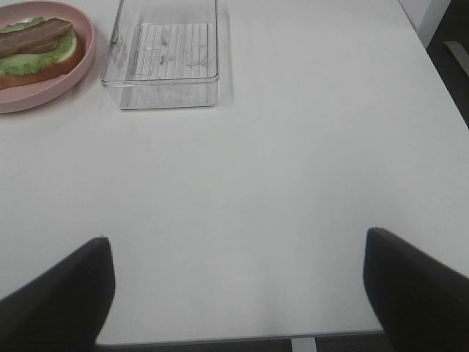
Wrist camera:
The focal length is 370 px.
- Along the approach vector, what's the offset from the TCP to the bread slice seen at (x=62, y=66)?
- 0.385 metres
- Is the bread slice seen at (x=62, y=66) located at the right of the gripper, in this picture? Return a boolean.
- false
